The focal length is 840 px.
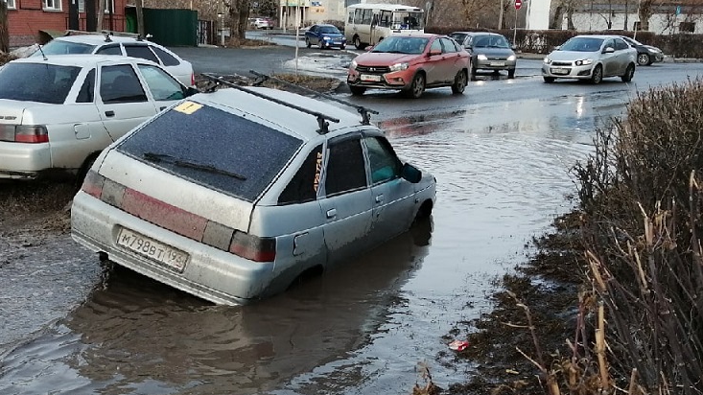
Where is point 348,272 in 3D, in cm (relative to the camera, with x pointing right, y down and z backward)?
(-3, 66, -744)

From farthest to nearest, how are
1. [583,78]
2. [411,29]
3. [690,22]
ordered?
[690,22] → [411,29] → [583,78]

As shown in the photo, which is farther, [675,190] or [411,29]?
[411,29]

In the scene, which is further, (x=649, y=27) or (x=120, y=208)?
(x=649, y=27)

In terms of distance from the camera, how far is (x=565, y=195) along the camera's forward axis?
36.7ft

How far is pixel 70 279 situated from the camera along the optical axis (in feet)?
21.3

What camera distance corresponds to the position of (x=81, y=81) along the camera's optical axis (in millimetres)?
9168

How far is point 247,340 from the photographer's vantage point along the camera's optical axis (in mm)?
5677

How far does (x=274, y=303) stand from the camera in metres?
6.36

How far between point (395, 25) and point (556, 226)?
141ft

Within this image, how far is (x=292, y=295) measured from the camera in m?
6.58

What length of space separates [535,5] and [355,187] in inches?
2256

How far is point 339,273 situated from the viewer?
7370mm

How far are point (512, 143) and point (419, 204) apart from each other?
7.57m

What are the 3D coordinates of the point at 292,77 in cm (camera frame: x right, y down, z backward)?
(-189, -386, -2694)

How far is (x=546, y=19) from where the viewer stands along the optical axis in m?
60.6

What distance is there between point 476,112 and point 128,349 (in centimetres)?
1611

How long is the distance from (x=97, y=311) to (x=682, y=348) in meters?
4.19

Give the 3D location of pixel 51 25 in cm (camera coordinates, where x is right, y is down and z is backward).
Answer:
(-1344, -773, -3656)

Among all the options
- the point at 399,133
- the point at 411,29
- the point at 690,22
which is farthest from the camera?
the point at 690,22

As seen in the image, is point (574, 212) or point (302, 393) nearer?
point (302, 393)

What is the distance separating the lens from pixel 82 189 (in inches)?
246

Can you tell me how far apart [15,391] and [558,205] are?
296 inches
